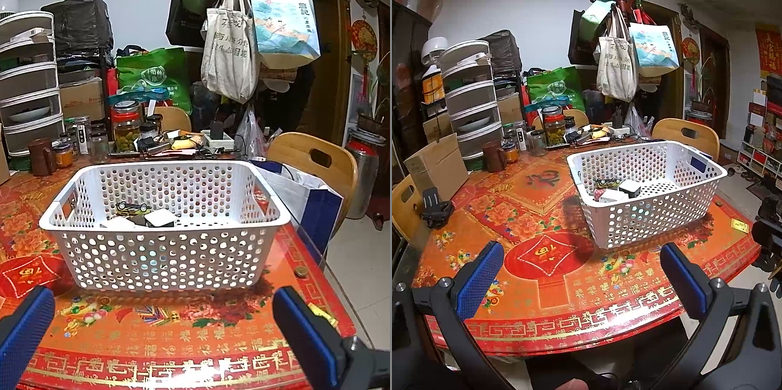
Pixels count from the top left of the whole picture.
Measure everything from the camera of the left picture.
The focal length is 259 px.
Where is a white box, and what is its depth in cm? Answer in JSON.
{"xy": [160, 218], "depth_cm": 45.5}
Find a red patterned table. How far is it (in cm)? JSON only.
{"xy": [209, 335], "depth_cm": 29.2}
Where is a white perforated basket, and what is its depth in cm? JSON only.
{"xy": [167, 260], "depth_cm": 30.2}
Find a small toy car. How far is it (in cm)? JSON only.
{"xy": [131, 209], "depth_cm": 46.3}
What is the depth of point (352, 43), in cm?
137.0
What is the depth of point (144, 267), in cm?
31.4
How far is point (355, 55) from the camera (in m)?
1.429
